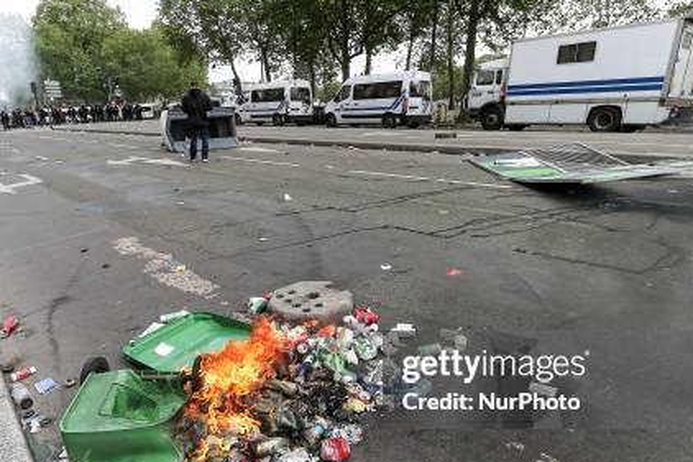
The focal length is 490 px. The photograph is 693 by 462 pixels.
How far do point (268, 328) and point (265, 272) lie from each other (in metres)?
1.42

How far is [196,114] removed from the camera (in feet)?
42.6

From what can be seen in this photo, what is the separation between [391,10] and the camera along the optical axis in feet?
117

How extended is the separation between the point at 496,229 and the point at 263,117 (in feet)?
101

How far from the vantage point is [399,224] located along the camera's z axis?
20.0 feet

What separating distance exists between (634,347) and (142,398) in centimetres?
289

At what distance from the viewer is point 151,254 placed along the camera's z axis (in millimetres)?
5077

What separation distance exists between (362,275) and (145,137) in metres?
22.1

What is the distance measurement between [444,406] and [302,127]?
2934 centimetres

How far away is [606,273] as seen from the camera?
14.4 ft

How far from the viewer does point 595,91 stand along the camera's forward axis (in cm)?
1865

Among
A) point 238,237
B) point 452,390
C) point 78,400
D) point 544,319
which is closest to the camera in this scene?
point 78,400

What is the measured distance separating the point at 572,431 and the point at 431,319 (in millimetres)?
1242

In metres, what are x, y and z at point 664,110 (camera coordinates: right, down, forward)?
(10.13, -3.79, 17.39)

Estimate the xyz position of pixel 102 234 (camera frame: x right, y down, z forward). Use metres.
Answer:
(-3.13, 0.04, 5.95)

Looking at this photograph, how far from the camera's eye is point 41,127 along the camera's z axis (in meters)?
45.4

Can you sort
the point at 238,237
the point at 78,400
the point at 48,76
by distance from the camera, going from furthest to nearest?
1. the point at 48,76
2. the point at 238,237
3. the point at 78,400

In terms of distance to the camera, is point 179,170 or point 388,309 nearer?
point 388,309

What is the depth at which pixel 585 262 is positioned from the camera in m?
4.69

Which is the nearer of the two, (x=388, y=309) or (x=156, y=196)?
(x=388, y=309)

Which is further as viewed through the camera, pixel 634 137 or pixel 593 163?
pixel 634 137

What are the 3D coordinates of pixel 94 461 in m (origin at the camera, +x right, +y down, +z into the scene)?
(-1.07, 0.98, 1.90)

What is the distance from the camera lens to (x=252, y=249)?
16.9 feet
